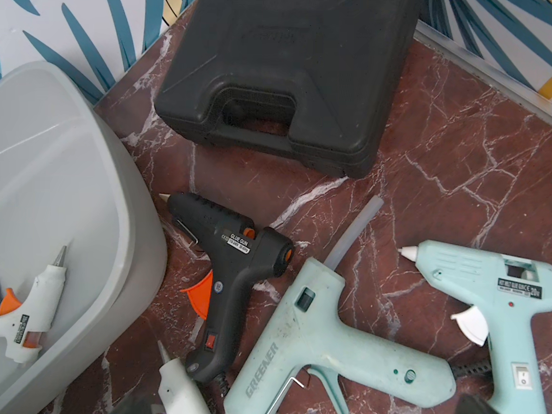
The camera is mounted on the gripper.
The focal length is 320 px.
> distance camera the spot at column 220, row 108
Reply in plain English.
It's 34.2 cm away.
> From where the camera sits, does the spot at column 72, row 170 lie nearer than the spot at column 82, row 405? True or false?
False
> whether the spot at column 194, row 387 is farther from the viewer than the spot at column 8, row 139
True or false?
False
> Estimate the true distance between the spot at column 82, row 405 and the spot at column 430, row 38. Reply in plain English.
Roughly 55.6 cm.
> Tell me how far it is between the spot at column 8, row 139 and the spot at column 194, row 387. Reply in plain English.
The distance is about 39.1 cm.
